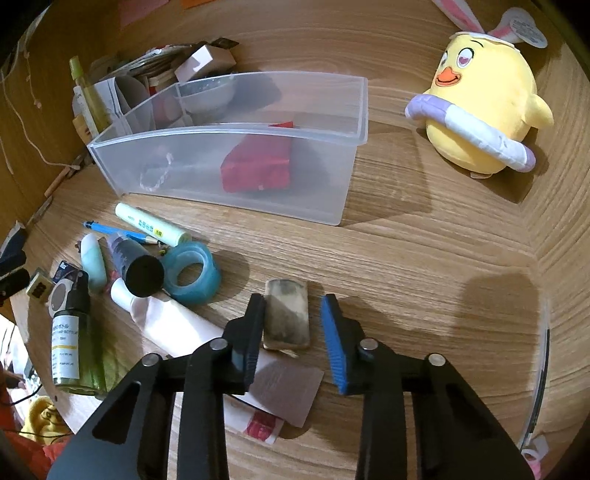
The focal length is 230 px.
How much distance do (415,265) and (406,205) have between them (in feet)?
0.195

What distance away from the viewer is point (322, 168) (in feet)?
0.407

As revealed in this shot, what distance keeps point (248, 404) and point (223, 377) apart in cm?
4.5

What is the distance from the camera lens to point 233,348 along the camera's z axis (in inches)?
2.98

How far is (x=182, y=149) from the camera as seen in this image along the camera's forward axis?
0.447 ft

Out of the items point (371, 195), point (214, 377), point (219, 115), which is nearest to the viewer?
point (214, 377)

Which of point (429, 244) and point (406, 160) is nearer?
point (429, 244)

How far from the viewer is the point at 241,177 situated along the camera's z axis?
0.484 feet

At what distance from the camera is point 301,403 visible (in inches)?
3.68

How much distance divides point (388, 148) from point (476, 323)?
0.657 feet

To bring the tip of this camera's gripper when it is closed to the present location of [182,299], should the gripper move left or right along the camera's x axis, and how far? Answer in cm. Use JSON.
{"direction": "left", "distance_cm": 6.7}

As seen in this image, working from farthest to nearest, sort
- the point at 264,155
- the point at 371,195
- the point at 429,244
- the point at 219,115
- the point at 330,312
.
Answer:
the point at 219,115 > the point at 371,195 > the point at 429,244 > the point at 264,155 > the point at 330,312

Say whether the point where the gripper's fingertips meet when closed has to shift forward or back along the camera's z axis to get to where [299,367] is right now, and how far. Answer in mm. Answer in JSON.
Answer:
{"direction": "back", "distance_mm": 21}

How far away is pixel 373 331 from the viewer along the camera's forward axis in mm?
119

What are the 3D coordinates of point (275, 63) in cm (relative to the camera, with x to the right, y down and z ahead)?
(-2.4, -29.0, 27.7)

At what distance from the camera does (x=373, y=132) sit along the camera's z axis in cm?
25.1

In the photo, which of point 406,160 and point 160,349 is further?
point 406,160

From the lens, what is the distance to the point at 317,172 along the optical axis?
0.418 feet

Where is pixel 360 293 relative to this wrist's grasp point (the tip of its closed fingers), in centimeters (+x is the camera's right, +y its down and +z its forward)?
(4.2, -0.7, 0.4)

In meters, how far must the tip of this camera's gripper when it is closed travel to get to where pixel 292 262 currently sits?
0.032

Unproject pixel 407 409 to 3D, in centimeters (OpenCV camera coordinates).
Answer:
(6.4, 9.0, 8.9)

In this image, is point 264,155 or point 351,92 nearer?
point 264,155

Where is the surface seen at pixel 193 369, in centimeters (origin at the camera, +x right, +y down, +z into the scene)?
(-3.1, 4.0, 6.1)

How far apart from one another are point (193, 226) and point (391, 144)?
233 millimetres

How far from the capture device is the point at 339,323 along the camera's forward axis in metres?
0.091

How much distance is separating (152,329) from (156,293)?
0.023m

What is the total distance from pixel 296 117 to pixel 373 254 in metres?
0.197
